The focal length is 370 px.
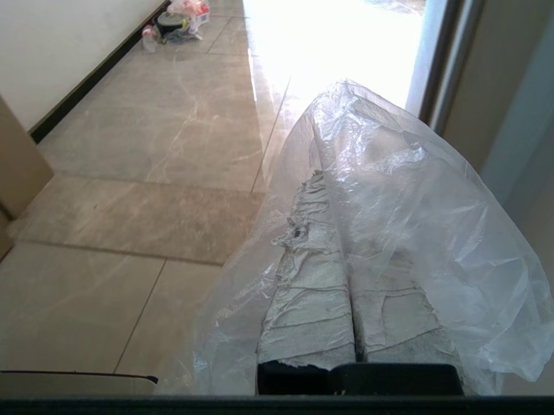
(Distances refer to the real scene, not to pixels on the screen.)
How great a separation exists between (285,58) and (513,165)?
124.9cm

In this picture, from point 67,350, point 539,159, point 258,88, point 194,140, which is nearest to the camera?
point 539,159

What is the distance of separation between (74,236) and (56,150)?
41.0 cm

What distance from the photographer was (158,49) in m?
1.709

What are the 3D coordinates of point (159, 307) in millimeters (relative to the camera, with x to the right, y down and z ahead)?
(-259, 222, 846)

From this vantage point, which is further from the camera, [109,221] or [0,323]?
[109,221]

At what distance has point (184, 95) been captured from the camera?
4.720ft

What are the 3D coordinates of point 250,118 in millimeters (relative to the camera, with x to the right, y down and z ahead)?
(-92, -311, 1315)

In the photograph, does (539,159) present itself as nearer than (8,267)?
Yes

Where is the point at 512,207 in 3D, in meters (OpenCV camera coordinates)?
(0.372, 0.000, 0.562)

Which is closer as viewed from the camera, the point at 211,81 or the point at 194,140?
the point at 194,140

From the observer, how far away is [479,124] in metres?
0.495

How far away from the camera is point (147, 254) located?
0.946 meters

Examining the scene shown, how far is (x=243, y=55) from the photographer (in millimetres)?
1637

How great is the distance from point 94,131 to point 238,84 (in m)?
0.542

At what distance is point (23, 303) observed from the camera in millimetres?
877

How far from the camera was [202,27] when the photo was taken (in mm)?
1855

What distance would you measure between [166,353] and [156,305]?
119 millimetres

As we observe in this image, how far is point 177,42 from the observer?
5.754 ft

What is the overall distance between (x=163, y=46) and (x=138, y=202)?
989mm

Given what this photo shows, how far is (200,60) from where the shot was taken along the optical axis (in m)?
1.622

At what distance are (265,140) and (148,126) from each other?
1.371 feet

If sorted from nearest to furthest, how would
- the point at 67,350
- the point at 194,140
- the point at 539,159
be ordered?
the point at 539,159 → the point at 67,350 → the point at 194,140
